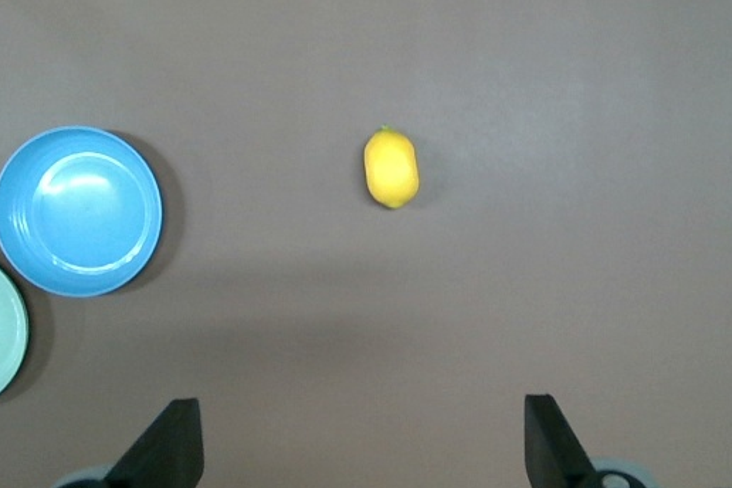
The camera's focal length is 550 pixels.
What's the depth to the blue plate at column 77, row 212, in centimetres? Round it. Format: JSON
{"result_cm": 65}
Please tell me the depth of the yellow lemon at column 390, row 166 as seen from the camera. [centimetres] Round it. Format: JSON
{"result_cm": 59}
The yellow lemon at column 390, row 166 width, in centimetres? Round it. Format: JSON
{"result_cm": 6}
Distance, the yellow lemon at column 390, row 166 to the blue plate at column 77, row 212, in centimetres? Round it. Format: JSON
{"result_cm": 39}
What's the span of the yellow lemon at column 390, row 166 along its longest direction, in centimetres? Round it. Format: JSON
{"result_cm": 9}
